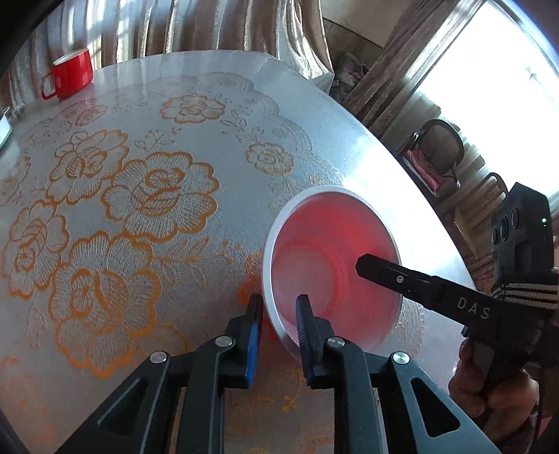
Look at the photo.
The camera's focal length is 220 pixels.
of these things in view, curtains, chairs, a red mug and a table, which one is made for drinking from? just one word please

mug

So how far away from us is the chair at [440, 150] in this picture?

approx. 135.0 centimetres

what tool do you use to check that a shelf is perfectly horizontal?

a spirit level

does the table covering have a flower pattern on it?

yes, it has a flower pattern.

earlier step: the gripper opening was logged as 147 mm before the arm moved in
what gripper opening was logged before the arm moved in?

147 mm

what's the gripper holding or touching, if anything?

a pink cup with a white rim

